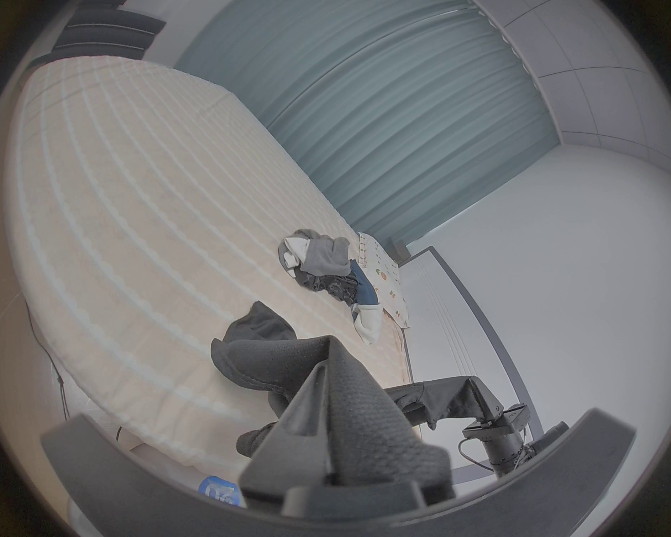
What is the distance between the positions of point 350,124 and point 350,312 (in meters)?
1.493

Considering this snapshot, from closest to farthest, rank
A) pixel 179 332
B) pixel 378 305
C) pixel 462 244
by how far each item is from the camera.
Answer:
pixel 179 332, pixel 378 305, pixel 462 244

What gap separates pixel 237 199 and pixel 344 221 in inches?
37.42

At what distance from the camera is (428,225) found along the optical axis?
1.667 metres

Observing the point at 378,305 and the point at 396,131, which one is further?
the point at 396,131

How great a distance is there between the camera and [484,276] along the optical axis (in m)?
0.881

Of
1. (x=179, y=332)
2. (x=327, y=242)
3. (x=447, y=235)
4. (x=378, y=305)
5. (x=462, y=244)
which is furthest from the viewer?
(x=447, y=235)

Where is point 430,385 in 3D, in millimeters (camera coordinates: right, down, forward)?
(121, 150, 196)

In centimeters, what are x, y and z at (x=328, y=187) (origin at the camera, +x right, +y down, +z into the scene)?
(-6.2, -73.2, 159.0)

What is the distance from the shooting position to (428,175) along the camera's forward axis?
142.8 centimetres

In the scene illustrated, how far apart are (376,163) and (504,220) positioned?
112.3 cm

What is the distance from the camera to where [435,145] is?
4.200 feet

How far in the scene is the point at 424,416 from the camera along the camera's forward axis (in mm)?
188

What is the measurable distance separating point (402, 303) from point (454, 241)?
0.748m

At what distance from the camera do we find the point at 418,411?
190mm

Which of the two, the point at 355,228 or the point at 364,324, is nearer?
the point at 364,324

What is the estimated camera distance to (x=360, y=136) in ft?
4.390

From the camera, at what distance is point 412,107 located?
1148mm

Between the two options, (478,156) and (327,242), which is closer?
(327,242)

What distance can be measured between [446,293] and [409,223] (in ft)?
3.021

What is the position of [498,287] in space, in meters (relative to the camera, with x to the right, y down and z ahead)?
(0.850, 0.101, 0.765)

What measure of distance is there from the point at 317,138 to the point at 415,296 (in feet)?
4.871

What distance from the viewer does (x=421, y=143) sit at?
1292 mm
